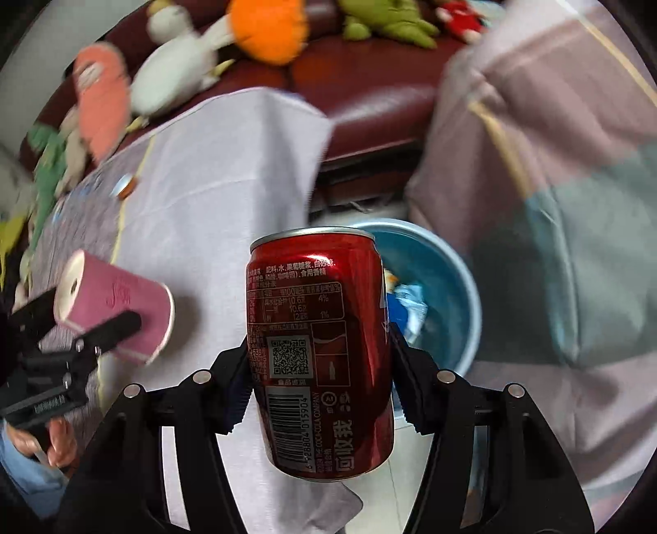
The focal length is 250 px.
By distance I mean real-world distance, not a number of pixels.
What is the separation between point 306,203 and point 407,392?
1.241 feet

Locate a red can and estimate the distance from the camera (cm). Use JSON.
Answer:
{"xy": [320, 349], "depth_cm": 7.7}

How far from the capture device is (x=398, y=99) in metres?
0.408

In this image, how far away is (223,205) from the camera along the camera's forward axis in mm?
272

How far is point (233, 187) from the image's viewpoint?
0.281m

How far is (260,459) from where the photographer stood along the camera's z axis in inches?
6.89

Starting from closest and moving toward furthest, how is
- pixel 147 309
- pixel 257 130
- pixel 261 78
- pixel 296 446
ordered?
1. pixel 296 446
2. pixel 147 309
3. pixel 257 130
4. pixel 261 78

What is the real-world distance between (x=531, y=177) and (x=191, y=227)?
36.6 centimetres

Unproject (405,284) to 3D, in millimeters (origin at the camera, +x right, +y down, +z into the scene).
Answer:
(132, 31, 398)

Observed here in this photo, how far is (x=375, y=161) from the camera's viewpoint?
518mm

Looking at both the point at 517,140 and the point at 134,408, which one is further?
the point at 517,140

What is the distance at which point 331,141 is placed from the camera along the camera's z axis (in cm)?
43.9

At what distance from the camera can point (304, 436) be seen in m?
0.074

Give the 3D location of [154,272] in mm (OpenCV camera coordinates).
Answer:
(-210, 9, 261)

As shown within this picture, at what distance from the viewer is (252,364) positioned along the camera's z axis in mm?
89

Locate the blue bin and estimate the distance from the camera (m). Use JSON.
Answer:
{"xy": [451, 287], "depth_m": 0.287}

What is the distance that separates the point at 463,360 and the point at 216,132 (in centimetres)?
45.7

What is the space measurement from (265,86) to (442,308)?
63.2cm

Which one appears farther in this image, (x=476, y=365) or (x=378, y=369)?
(x=476, y=365)
